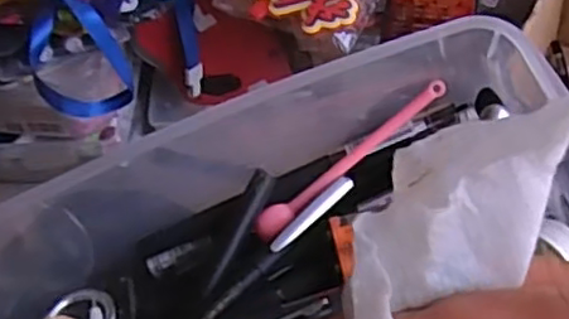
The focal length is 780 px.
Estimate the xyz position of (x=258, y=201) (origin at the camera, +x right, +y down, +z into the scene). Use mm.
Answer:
(-10, 17, 321)

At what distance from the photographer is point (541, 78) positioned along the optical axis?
0.884 feet

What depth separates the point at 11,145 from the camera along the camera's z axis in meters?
0.804

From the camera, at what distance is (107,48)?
2.158ft

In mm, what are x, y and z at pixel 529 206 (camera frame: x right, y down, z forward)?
(47, 9, 148)

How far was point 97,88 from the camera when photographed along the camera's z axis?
0.756m

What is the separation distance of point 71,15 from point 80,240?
1.143 feet

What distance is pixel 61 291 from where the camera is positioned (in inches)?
13.50

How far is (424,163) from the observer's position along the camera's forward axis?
0.177 meters

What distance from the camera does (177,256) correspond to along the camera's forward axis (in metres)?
0.337

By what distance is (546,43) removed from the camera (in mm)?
830

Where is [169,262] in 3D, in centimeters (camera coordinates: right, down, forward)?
(-4.7, 4.3, 33.7)

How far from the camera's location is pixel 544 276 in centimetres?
15.6
